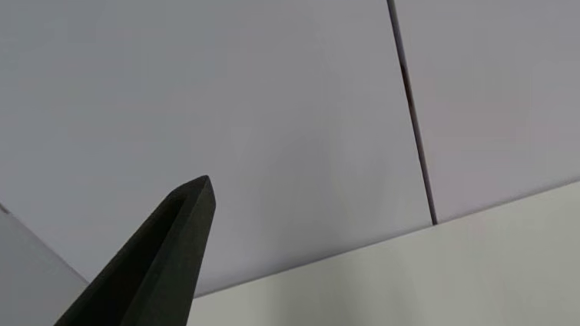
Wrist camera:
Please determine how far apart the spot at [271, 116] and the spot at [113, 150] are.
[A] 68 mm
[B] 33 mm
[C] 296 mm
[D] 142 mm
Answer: D
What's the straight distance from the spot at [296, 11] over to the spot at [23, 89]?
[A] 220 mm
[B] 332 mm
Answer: A
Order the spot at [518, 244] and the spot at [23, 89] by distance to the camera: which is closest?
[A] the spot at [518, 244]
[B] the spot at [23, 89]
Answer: B
